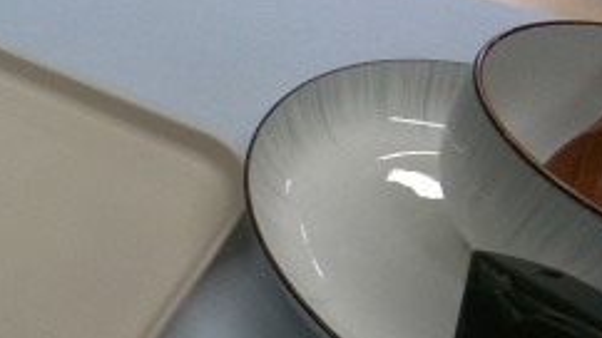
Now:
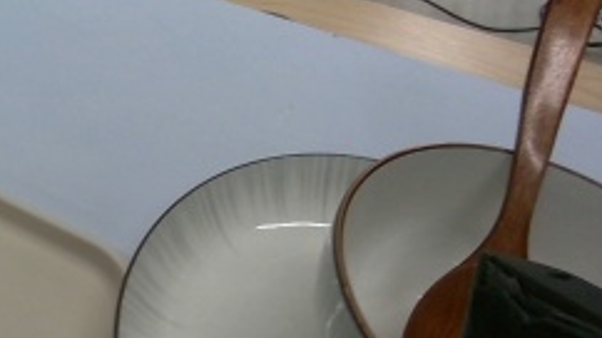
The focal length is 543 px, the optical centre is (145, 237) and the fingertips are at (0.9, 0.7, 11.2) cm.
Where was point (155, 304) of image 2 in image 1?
[273, 181]
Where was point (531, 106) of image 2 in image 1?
out of view
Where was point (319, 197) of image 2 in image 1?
[420, 99]
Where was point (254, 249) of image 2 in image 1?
[359, 148]
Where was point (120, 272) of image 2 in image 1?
[236, 154]
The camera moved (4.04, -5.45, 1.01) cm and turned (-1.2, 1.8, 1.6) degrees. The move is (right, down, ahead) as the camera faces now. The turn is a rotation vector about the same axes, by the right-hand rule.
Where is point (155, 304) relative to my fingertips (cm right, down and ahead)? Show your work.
Same point in image 1: (273, 181)
Lens distortion: small
Corrected for the turn = (273, 181) rotated by (1.2, -1.8, -1.6) degrees = (254, 167)
Parallax in y = 167 − 304 = -137 px
Pixels from centre = 167 − 237 = -70 px
Depth = (focal length × move down − pixels from centre × move ahead) / parallax = (543 × (-5.45) − (-70) × 1.01) / (-137) = (-2959.35 − (-70.7)) / (-137) = -2888.65 / (-137) = 21.1 cm
Right of the camera = (x − centre x) × depth / focal length = (155 − 145) × 21.1 / 543 = 0.4 cm
Down from the camera = (y − centre y) × depth / focal length = (304 − 237) × 21.1 / 543 = 2.6 cm
Offset = (right, down, depth) − fingertips = (0.4, 2.6, 21.1) − (0.9, 0.7, 11.2) = (-0.5, 1.9, 9.9) cm
Between the fingers? no
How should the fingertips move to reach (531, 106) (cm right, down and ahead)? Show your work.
Same point in image 1: out of view, so can't triangulate
Depth ≈ 18.3 cm
Right of the camera = (x − centre x) × depth / focal length = (531 − 145) × 18.3 / 543 = 13.0 cm
Down from the camera = (y − centre y) × depth / focal length = (106 − 237) × 18.3 / 543 = -4.4 cm
Offset = (right, down, depth) − fingertips = (13.0, -4.4, 18.3) − (0.9, 0.7, 11.2) = (12.1, -5.1, 7.1) cm
Between the fingers? no
